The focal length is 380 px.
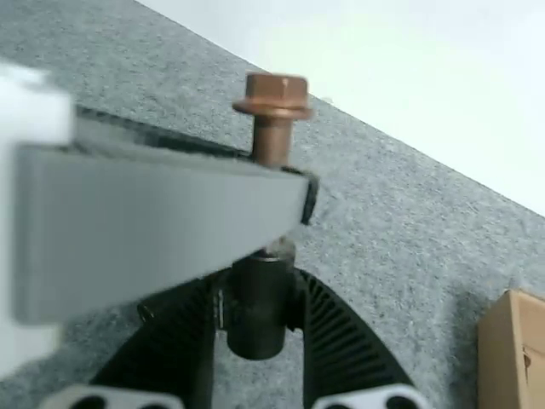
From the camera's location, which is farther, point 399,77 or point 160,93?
point 399,77

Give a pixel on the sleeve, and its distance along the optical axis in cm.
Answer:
(256, 328), 11.5 cm

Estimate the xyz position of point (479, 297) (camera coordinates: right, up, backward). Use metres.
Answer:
(0.146, -0.069, -0.287)

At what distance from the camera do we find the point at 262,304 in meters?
0.11

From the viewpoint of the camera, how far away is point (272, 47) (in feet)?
1.51

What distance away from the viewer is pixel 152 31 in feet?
1.54

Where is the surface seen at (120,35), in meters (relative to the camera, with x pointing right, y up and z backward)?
(-0.185, 0.193, -0.439)

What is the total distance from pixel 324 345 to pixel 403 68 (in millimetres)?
373

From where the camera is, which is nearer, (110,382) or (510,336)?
(110,382)

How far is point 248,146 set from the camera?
0.35 metres

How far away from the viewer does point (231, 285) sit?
11.6cm

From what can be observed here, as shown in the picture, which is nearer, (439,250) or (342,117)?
(439,250)

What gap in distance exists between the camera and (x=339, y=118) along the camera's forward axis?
43.9cm

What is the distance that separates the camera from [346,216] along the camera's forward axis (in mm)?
313

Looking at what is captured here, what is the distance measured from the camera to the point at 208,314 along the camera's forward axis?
103 mm

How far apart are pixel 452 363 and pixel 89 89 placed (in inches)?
14.10

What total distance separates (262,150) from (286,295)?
45 mm

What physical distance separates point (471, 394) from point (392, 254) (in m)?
0.10
